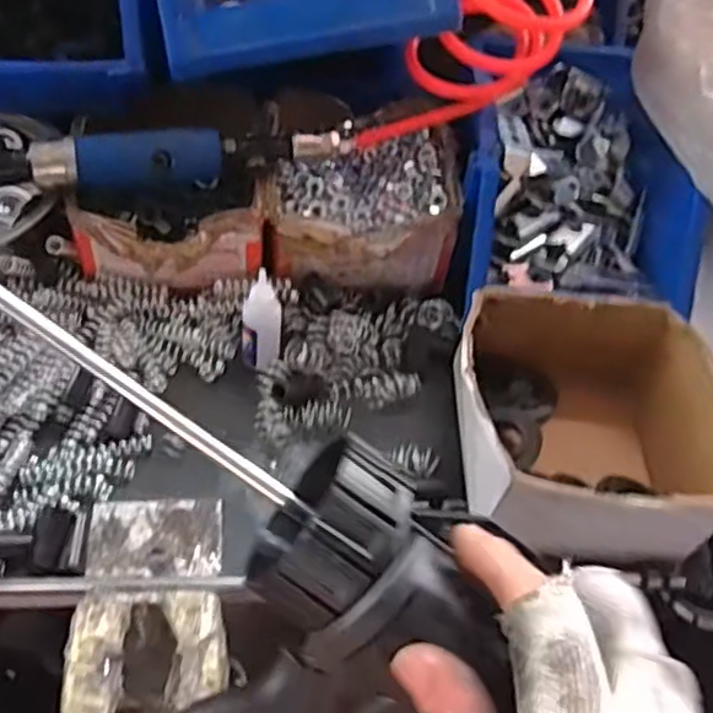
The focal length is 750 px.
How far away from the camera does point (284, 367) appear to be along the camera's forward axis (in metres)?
0.502

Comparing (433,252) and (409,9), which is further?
(433,252)

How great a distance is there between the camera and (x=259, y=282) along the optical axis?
0.473m

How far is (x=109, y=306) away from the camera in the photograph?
1.676 ft

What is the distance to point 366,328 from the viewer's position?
524mm

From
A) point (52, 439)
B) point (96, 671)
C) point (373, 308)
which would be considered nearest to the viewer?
point (96, 671)

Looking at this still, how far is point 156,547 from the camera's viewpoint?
0.425m

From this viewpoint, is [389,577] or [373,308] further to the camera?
[373,308]

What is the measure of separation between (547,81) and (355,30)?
0.665ft

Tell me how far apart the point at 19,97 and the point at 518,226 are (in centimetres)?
38.5

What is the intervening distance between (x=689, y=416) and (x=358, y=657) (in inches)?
11.77

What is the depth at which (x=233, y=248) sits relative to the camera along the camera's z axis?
1.707 ft

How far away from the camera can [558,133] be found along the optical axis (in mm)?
616

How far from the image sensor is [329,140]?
53.0 cm

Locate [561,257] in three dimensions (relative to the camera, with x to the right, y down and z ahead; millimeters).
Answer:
(143, -71, 545)

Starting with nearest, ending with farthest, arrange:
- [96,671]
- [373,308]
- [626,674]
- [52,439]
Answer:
[626,674] < [96,671] < [52,439] < [373,308]

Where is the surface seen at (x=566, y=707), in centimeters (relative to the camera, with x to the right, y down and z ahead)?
(5.6, 9.5, 21.7)

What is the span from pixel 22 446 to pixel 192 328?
13.6 cm

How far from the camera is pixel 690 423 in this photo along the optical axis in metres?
0.471

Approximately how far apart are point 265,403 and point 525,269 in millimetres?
211

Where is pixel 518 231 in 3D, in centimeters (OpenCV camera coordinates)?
(11.7, -9.2, 55.8)

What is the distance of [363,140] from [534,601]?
0.398 metres

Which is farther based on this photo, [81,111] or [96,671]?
[81,111]
